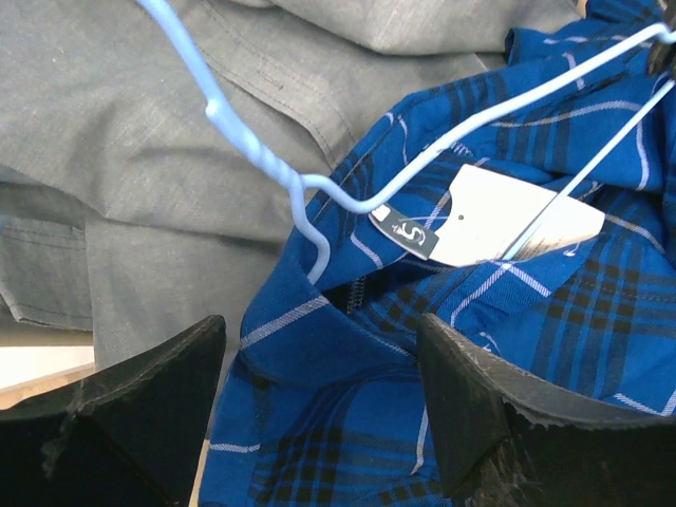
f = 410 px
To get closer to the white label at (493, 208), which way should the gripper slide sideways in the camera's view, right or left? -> right
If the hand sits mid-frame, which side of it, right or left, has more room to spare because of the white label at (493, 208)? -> left
